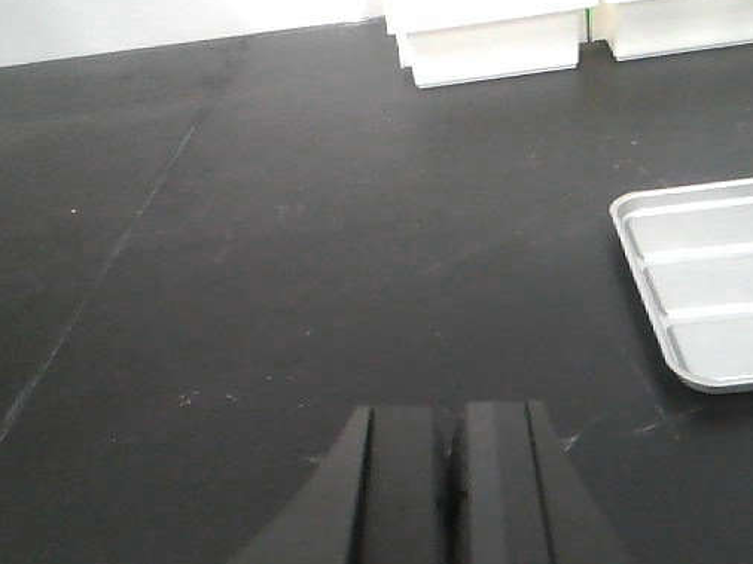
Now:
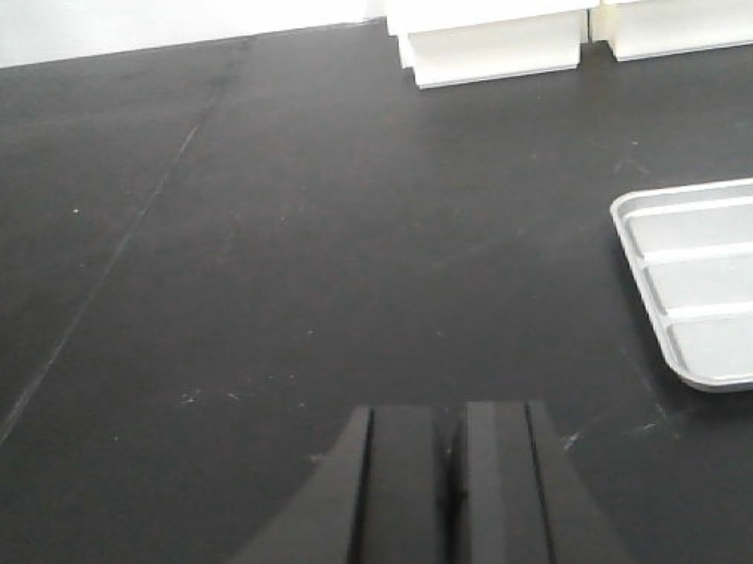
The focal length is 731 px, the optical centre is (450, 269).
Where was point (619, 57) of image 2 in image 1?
[619, 56]
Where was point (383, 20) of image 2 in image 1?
[381, 19]
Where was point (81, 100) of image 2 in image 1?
[78, 100]
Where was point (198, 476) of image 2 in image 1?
[196, 479]
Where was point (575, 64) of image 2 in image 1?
[574, 64]
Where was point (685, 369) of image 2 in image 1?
[685, 370]
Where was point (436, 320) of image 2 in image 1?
[436, 321]
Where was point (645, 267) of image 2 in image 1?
[645, 267]
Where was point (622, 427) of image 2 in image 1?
[623, 429]
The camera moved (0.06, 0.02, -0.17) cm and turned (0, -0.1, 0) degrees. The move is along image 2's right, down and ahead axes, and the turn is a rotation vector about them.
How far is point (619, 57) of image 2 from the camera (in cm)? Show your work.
Match in image 1: (619, 56)
Lens distortion: small
With the camera's turn undone = (619, 56) rotated by (0, 0.1, 0) degrees = (620, 56)
Parallax in x = 620 - 619 = 1 px, too small to triangulate
Estimated depth ≈ 57.5 cm
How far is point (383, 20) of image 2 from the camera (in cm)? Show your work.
Match in image 1: (381, 19)
Lens distortion: small
With the camera's turn undone = (381, 19) rotated by (0, 0.1, 0) degrees = (382, 19)
Parallax in x = 382 - 383 = -1 px, too small to triangulate
Estimated depth ≈ 75.4 cm
